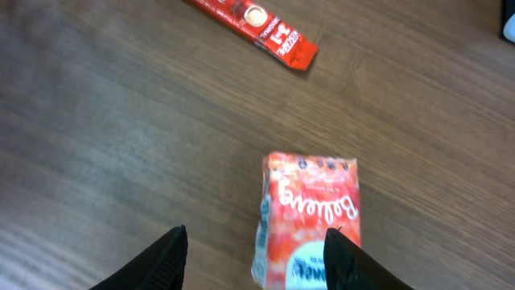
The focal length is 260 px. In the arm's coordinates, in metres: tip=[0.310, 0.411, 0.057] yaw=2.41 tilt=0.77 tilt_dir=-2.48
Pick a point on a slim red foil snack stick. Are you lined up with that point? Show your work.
Slim red foil snack stick: at (238, 13)
Where the gripper would land, going straight down: (237, 237)
Error right in the picture ≈ -0.004 m
Error up in the picture ≈ 0.159 m
Picture right, in the arm's axes = (cos(yaw), sin(yaw)) = (cos(2.41), sin(2.41)) = (-0.744, 0.668)
Picture up, in the arm's axes = (-sin(yaw), cos(yaw)) = (-0.668, -0.744)
Move = error right × picture right + error up × picture up = -0.004 × (-0.744, 0.668) + 0.159 × (-0.668, -0.744) = (-0.103, -0.121) m
Goal = tip + move = (0.310, 0.411) + (-0.103, -0.121) = (0.207, 0.290) m
Distance to move = √((-0.103)² + (-0.121)²) = 0.159 m
Lined up (within 0.02 m)? 0.159 ≥ 0.02, so no
